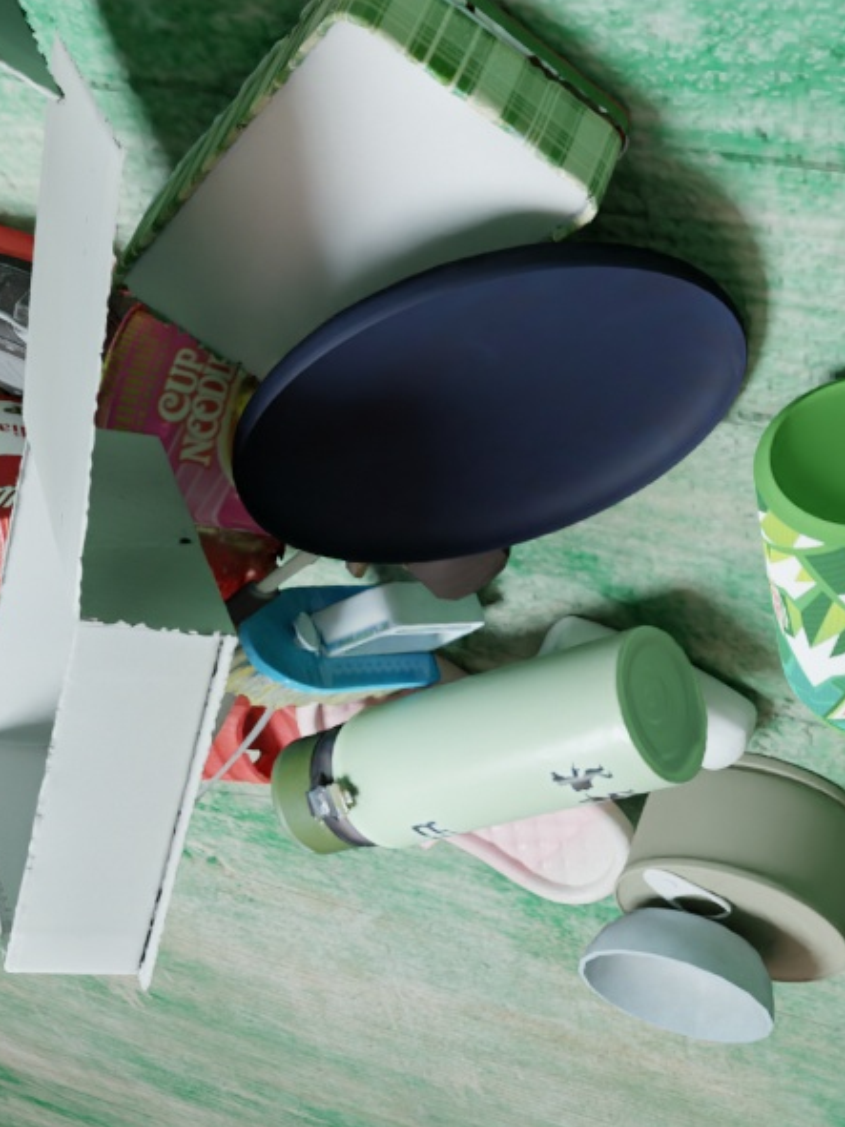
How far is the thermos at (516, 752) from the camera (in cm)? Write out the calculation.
Edges: (279, 813), (701, 694)
Actual size across the line of sight: about 21.8 cm
Apparent size = sqrt((701 - 279)^2 + (813 - 694)^2) = 438 px
Focal length: about 1750 px
Depth = focal length * actual size / apparent size = 1750 * 21.8 / 438 = 87.1 cm
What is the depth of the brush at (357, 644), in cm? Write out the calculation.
Edges: (239, 642), (482, 626)
Actual size across the line of sight: about 11.9 cm
Apparent size = sqrt((482 - 239)^2 + (642 - 626)^2) = 244 px
Depth = focal length * actual size / apparent size = 1750 * 11.9 / 244 = 85.3 cm
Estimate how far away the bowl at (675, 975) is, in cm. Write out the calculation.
Edges: (580, 958), (772, 1022)
Actual size across the line of sight: about 11.0 cm
Apparent size = sqrt((772 - 580)^2 + (1022 - 958)^2) = 202 px
Depth = focal length * actual size / apparent size = 1750 * 11.0 / 202 = 95.3 cm
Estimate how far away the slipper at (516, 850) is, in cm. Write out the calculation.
Edges: (297, 724), (628, 850)
Actual size across the line of sight: about 19.9 cm
Apparent size = sqrt((628 - 297)^2 + (850 - 724)^2) = 354 px
Depth = focal length * actual size / apparent size = 1750 * 19.9 / 354 = 98.4 cm
